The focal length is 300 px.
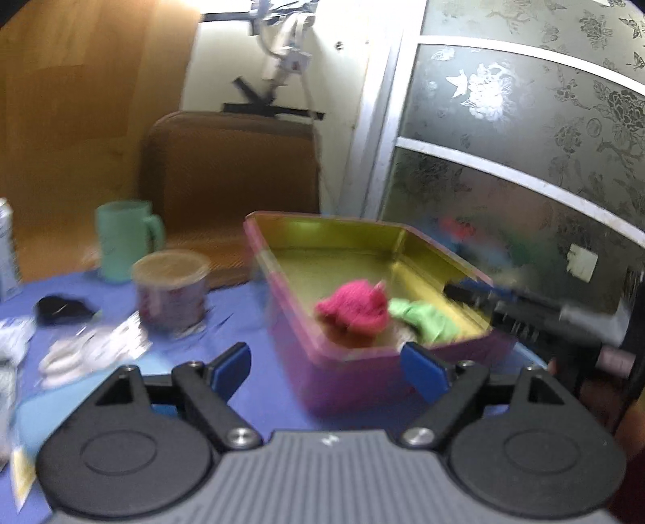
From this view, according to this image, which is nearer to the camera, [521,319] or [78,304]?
[521,319]

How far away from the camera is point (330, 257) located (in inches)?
20.51

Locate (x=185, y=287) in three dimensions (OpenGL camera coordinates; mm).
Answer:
(-146, -13, -277)

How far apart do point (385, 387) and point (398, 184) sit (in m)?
0.562

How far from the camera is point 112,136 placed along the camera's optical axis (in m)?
0.342

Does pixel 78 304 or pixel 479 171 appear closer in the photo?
pixel 78 304

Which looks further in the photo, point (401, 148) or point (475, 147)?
point (401, 148)

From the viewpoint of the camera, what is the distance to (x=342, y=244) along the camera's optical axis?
0.541 m

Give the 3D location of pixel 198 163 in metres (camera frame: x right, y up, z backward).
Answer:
(-0.221, 0.187, -0.443)

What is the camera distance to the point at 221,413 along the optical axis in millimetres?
66

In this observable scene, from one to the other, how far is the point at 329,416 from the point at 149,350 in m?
0.179

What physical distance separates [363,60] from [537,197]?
1.670 ft

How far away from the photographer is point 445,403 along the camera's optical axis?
0.071 m

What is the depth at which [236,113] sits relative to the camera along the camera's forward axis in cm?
46.5

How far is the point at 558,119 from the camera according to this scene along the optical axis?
0.382 meters

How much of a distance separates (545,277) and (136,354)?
0.646 metres

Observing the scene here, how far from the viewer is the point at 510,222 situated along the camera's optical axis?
50.9 centimetres

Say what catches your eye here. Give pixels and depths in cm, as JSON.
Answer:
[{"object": "hot-pink knit", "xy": [355, 308], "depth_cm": 31.9}, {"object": "gold-lined tin", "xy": [355, 242], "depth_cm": 54.9}, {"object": "tin tray", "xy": [323, 226], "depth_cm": 50.8}, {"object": "tablecloth", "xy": [250, 319], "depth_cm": 32.7}, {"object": "mug", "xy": [125, 242], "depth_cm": 34.1}]
